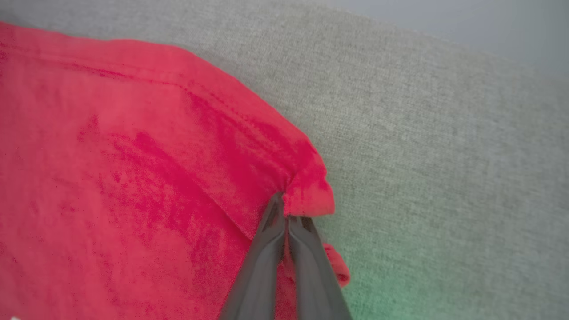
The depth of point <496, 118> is 12 cm.
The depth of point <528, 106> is 12 cm.
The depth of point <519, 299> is 10 cm.
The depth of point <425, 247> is 11 cm.
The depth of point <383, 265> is 11 cm.
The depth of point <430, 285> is 10 cm.
